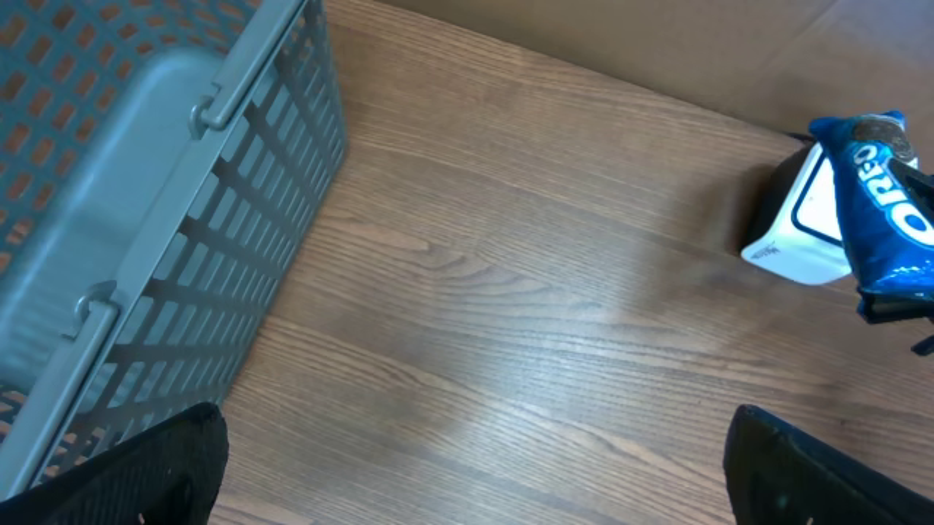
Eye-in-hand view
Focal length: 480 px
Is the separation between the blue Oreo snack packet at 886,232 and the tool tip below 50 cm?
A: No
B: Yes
B

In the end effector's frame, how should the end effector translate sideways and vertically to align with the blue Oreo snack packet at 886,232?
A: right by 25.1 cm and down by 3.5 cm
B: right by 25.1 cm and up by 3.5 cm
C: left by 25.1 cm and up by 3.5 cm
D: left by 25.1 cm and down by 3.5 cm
A

